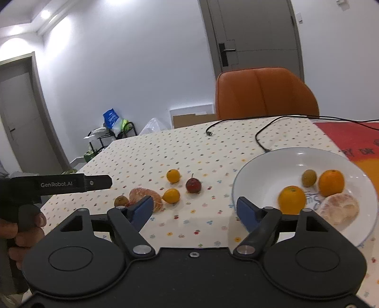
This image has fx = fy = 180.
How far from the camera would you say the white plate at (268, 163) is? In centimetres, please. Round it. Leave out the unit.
27

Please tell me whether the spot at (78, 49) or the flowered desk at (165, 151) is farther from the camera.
spot at (78, 49)

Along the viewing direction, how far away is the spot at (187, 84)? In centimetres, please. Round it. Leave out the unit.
165

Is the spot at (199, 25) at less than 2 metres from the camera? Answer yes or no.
yes

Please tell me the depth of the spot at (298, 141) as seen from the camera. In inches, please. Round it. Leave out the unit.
14

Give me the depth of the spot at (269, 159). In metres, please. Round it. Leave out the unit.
0.27

